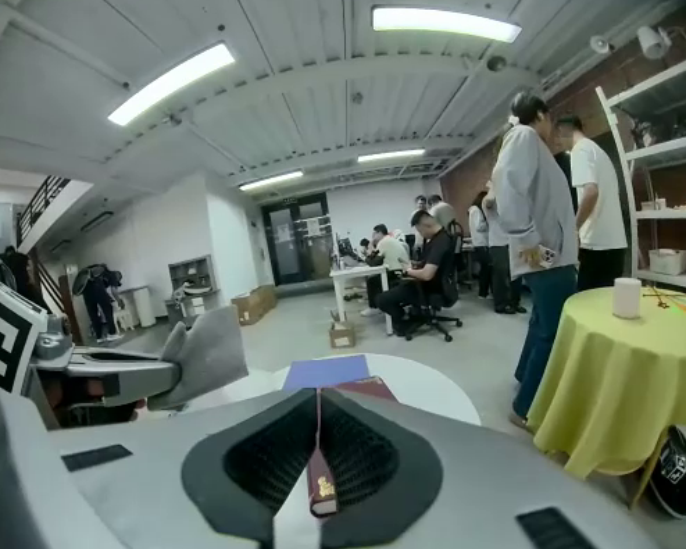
The range from the camera to point <149, 242> is 10 feet.
The depth at point <500, 267> is 7 feet.
Comparing how far point <231, 296> and point <407, 179> are from the camera, the nearer is point <231, 296>.
Point <263, 207> lies at roughly 17 feet from the camera.
Comparing point <392, 318> and point <322, 274>, the more distant object is point <322, 274>.
The real-world distance between point <407, 179> and point <500, 267> is approximately 12 feet.
